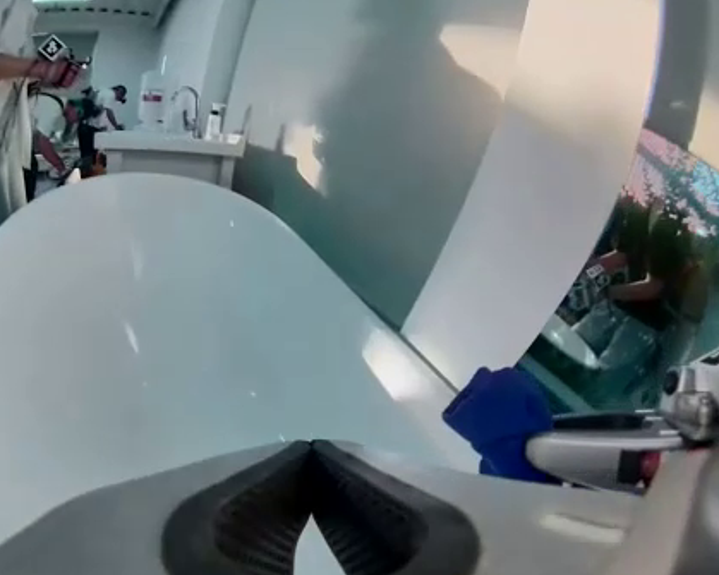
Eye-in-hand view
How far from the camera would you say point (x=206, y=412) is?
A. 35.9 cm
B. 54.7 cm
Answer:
B
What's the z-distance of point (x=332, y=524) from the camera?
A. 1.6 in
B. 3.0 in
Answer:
B
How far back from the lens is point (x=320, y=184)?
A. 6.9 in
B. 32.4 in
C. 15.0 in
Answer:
B
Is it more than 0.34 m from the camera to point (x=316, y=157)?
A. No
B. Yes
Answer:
B
